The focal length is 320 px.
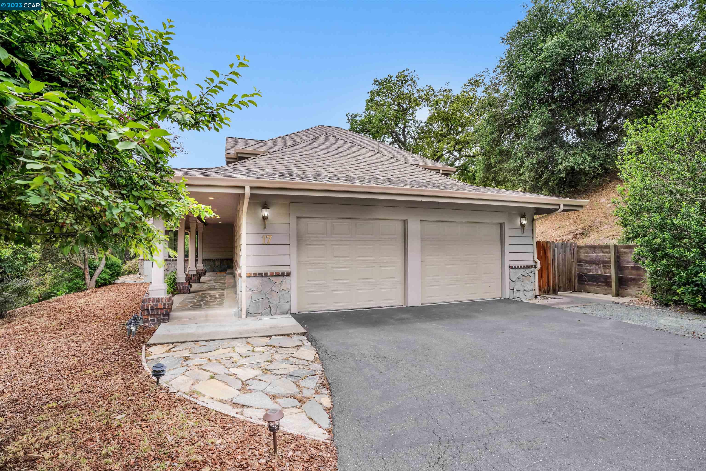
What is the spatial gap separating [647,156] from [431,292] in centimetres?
586

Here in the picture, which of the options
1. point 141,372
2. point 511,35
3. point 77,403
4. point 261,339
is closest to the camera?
point 77,403

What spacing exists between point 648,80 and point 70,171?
18721mm

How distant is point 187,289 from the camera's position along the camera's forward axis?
28.0 feet

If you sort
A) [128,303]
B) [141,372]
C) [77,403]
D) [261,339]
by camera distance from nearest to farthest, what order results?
[77,403] → [141,372] → [261,339] → [128,303]

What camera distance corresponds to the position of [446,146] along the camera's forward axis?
20.9 meters

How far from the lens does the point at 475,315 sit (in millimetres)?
6086

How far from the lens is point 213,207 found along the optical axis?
311 inches

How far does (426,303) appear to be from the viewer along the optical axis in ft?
23.3

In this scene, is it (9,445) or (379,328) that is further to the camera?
(379,328)

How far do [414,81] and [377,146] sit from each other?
13.0m

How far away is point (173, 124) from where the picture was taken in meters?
2.14

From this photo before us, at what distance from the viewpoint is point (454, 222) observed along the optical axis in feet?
23.8

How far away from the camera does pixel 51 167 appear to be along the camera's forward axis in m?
1.14

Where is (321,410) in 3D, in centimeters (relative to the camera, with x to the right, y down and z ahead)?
(-26, 146, 265)

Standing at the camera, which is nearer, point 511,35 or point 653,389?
point 653,389

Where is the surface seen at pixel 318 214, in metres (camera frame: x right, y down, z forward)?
(-0.68, -0.41, 6.23)

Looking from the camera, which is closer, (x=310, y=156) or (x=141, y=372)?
(x=141, y=372)

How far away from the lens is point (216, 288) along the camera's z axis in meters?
9.25

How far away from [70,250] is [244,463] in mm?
1594

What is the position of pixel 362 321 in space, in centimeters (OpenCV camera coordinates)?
(17, 153, 564)

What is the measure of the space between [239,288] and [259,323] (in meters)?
0.95

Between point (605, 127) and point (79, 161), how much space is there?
64.3 ft
